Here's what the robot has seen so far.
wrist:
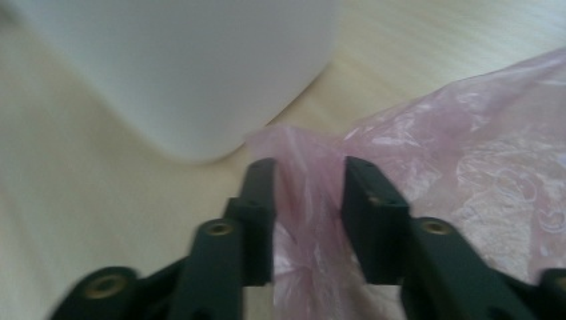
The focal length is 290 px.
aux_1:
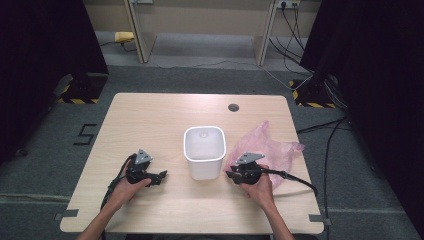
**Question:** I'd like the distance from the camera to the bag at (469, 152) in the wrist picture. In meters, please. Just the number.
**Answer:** 0.108

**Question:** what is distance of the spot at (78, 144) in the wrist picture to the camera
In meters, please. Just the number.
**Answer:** 0.140

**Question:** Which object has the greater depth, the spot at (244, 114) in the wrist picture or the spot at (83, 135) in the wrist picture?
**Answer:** spot at (83, 135) in the wrist picture

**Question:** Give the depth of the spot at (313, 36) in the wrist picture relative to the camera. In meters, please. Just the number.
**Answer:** 0.125

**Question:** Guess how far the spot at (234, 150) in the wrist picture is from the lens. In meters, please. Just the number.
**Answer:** 0.126

